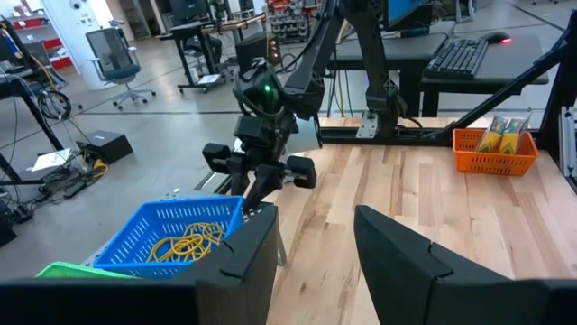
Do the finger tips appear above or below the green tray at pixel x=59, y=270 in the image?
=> above
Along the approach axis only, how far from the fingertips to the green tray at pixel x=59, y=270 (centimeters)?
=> roughly 17.7 cm
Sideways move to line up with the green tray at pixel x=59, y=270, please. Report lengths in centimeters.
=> 28.2 cm left
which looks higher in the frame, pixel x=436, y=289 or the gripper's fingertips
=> the gripper's fingertips
